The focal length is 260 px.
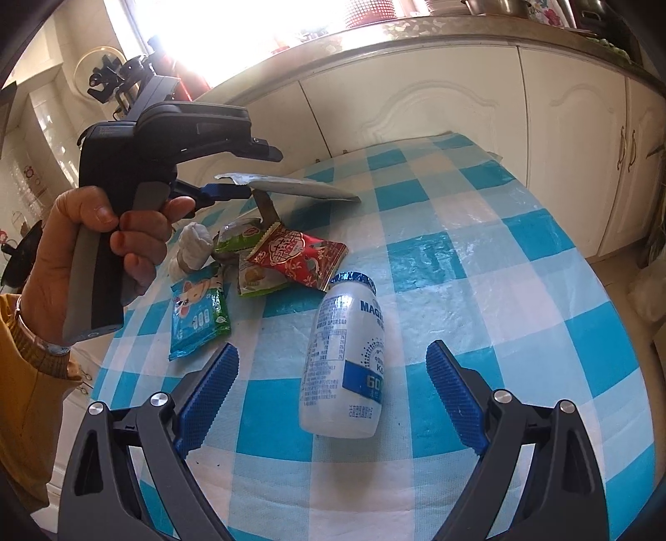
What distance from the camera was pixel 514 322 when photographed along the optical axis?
0.132 meters

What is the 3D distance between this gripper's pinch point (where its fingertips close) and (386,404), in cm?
4.5

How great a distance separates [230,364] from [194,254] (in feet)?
0.658

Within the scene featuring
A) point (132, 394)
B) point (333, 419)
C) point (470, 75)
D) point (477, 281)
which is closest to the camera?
point (333, 419)

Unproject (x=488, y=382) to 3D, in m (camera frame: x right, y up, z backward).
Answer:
(0.085, -0.059, -0.115)

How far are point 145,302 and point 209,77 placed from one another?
2.593 feet

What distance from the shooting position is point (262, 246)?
227mm

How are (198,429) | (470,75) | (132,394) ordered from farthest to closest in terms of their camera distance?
(470,75) → (132,394) → (198,429)

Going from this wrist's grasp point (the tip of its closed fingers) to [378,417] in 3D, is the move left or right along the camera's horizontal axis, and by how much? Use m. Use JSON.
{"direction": "right", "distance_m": 0.019}

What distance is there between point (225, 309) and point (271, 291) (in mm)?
54

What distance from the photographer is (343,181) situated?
1.125 ft

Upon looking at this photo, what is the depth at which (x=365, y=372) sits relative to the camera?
0.113 meters

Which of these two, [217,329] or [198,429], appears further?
[217,329]

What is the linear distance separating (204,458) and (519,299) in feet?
0.806

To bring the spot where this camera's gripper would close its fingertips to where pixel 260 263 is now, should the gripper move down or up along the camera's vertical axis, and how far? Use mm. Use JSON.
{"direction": "up", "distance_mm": 48}

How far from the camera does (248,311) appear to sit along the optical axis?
0.222 meters

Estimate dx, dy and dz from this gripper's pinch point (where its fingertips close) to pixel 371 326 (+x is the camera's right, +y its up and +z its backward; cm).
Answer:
(1.8, 1.0, -0.3)

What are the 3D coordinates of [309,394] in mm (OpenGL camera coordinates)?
(-12, -55, -110)

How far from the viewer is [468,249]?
185 millimetres

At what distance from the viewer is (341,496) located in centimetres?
9.8

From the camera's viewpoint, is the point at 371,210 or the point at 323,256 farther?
the point at 371,210

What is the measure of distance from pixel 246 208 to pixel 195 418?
15.22 inches

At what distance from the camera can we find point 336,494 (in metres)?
0.100

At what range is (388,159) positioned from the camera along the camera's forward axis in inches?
13.78

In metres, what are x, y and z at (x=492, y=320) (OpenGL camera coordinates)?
(0.100, -0.028, -0.139)

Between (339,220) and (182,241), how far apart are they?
0.593ft

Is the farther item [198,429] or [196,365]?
[196,365]
